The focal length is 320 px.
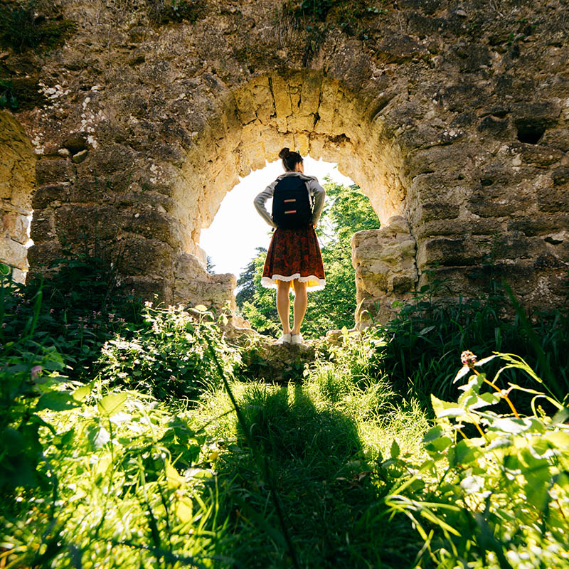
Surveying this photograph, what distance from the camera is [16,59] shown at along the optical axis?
3260 millimetres

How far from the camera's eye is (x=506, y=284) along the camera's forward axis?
631 mm

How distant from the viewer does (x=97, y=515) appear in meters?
0.88

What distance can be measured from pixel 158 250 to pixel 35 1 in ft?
10.2

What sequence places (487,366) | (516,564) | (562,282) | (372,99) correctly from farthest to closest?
(372,99) > (562,282) > (487,366) > (516,564)

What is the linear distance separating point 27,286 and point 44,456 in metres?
2.08

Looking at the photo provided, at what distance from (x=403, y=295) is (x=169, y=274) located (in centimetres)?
216

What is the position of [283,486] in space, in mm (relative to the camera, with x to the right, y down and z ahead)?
(-4, 727, 1146)

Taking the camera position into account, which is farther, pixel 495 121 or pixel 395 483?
pixel 495 121

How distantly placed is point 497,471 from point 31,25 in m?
5.18

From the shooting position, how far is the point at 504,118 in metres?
2.97

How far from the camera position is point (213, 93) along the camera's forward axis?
10.6 ft

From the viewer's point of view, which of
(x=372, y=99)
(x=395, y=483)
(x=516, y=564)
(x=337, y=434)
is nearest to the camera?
(x=516, y=564)

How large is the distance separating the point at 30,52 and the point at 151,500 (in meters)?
4.43

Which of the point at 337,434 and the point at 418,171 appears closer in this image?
the point at 337,434

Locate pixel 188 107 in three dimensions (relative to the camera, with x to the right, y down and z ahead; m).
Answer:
(-0.96, -1.77, 3.19)

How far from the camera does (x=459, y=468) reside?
1.03m

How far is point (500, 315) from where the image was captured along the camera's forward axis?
2.54m

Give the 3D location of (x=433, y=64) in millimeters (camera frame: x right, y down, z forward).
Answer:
(1468, -2169, 3145)

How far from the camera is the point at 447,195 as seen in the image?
113 inches

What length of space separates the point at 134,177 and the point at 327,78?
85.1 inches

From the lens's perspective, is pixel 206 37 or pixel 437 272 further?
pixel 206 37

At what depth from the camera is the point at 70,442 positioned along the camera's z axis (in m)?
1.08
